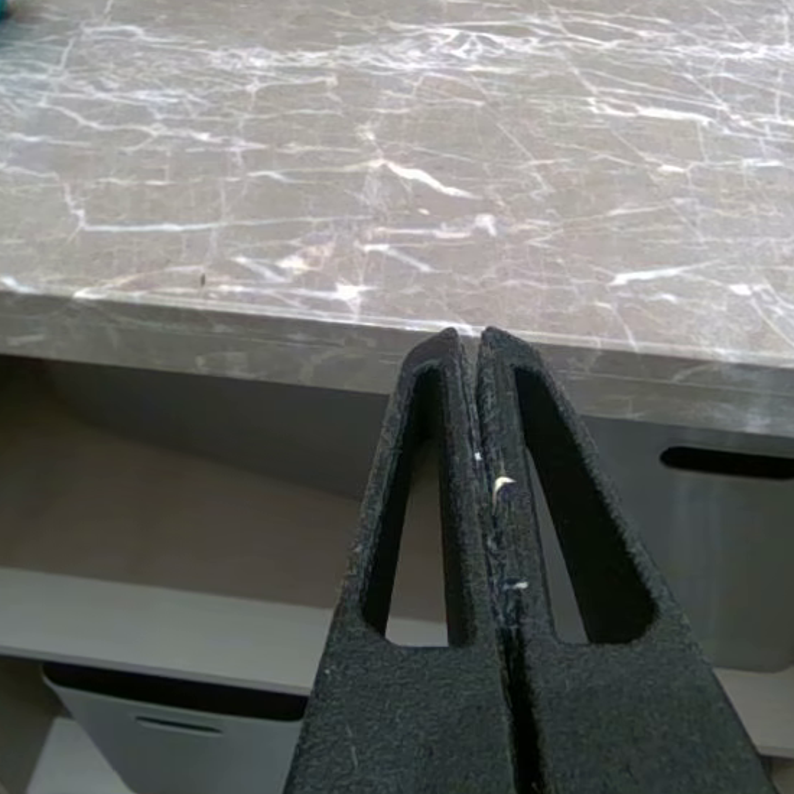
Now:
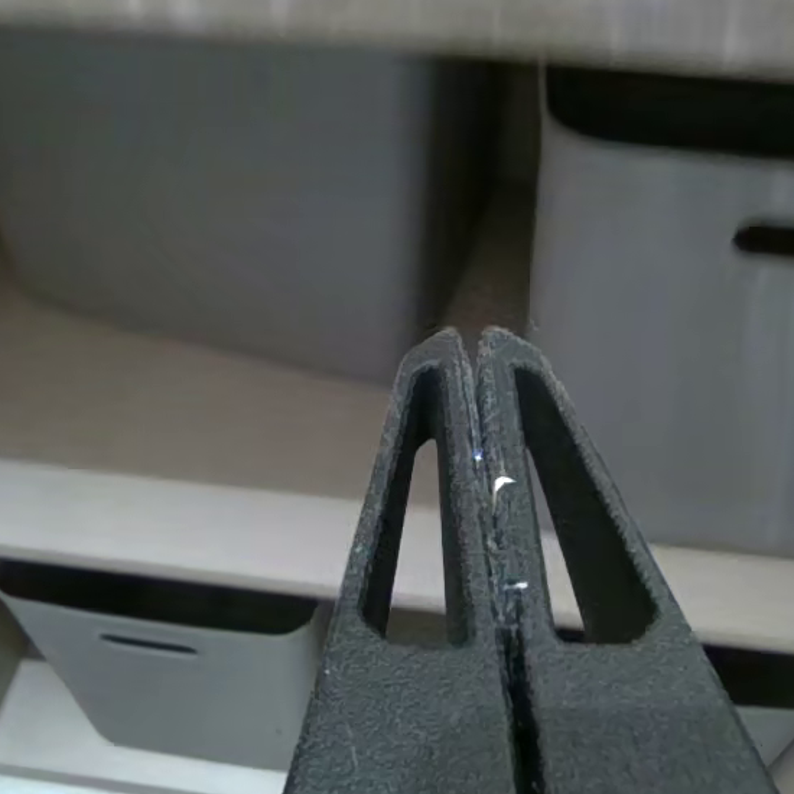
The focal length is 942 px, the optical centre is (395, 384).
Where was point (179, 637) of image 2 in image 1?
[204, 721]
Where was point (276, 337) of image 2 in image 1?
[289, 461]
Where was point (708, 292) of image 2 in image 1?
[644, 486]
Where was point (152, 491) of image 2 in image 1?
[183, 602]
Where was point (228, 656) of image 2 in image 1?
[246, 736]
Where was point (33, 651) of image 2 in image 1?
[65, 711]
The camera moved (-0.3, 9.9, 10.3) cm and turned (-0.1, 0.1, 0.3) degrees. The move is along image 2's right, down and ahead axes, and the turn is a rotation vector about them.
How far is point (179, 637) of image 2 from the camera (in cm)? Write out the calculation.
Match in image 1: (204, 721)
Lens distortion: small
Corrected for the turn = (204, 721) rotated by (0.1, -0.1, -0.3) degrees = (204, 720)
Disparity in y = 720 - 637 = 83 px
Pixels from centre = 720 - 384 = 336 px
Depth = (focal length × move down - pixels from centre × move ahead) / disparity = (942 × 9.9 - 336 × 10.3) / 83 = (9325.8 - 3460.8) / 83 = 5865 / 83 = 70.7 cm
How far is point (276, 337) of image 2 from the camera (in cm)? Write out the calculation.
Match in image 1: (289, 461)
Lens distortion: small
Corrected for the turn = (289, 461) rotated by (0.1, -0.1, -0.3) degrees = (288, 460)
Disparity in y = 460 - 337 = 123 px
Pixels from centre = 460 - 384 = 76 px
Depth = (focal length × move down - pixels from centre × move ahead) / disparity = (942 × 9.9 - 76 × 10.3) / 123 = (9325.8 - 782.8) / 123 = 8543 / 123 = 69.5 cm
